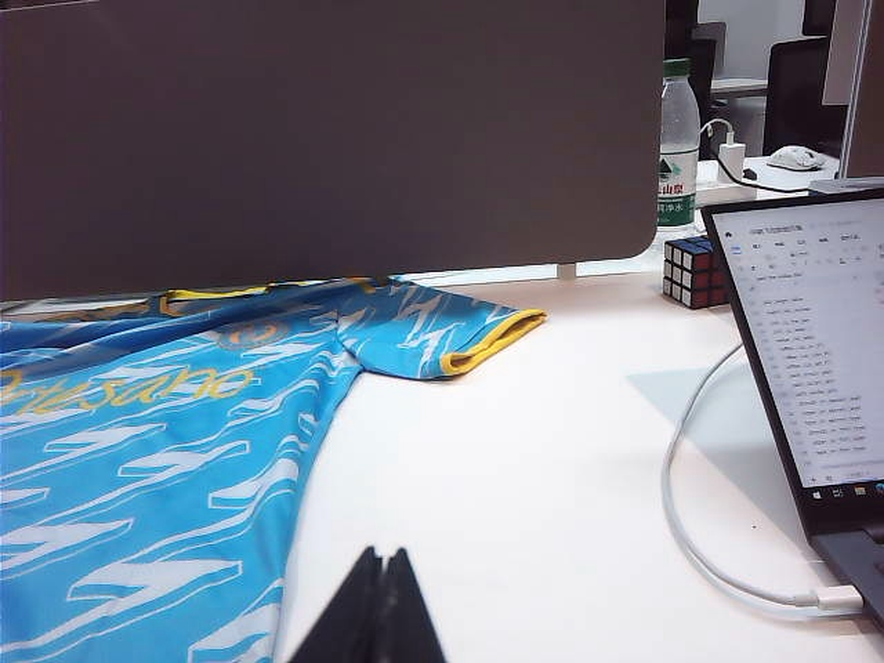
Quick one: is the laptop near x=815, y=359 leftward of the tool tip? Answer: No
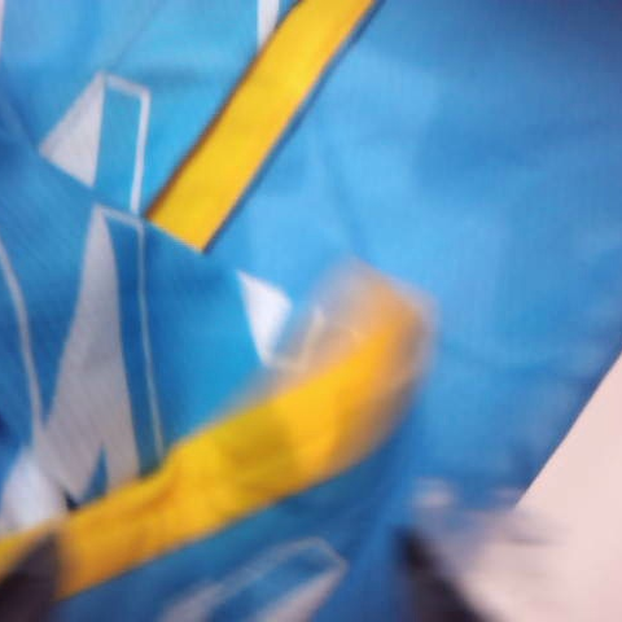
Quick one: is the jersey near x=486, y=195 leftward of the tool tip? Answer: No
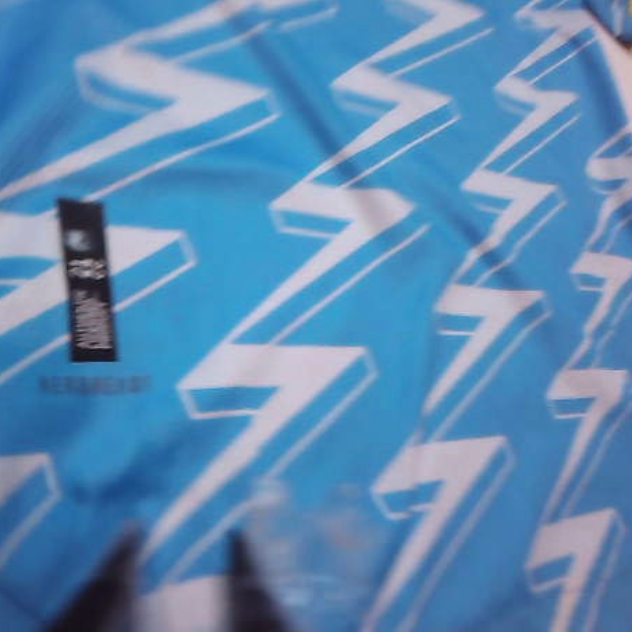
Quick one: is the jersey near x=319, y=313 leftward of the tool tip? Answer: No
